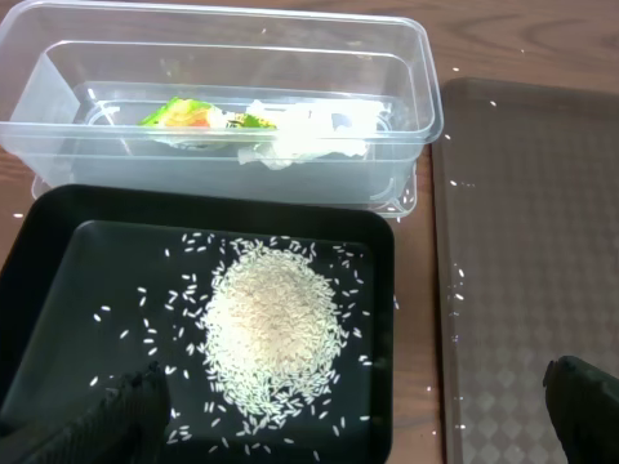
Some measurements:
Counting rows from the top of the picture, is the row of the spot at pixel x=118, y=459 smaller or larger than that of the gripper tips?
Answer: larger
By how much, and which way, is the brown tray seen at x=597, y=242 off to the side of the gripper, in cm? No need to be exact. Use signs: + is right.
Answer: +22
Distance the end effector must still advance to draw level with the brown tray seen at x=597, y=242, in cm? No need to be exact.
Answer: 27
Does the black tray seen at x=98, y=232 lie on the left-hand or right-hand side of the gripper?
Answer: left
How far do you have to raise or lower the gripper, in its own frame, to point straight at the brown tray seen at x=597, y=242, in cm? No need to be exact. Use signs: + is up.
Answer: -11
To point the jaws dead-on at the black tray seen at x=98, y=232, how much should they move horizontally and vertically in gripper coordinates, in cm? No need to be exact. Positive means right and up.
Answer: (-21, -8)
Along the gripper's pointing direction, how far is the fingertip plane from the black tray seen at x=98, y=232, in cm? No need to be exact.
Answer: 24
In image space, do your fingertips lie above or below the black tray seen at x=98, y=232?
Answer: below
